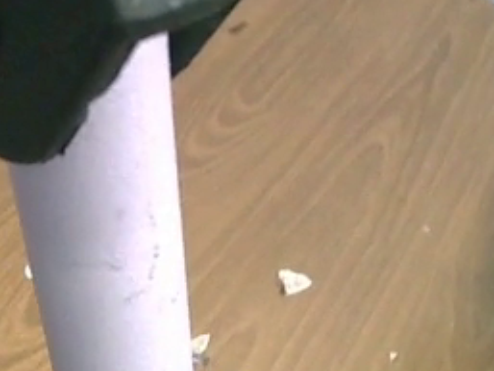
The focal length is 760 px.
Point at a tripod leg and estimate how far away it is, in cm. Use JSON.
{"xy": [100, 206], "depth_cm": 5.9}
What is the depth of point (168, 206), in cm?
6.2
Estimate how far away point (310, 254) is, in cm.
37.1
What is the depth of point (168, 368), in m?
0.069
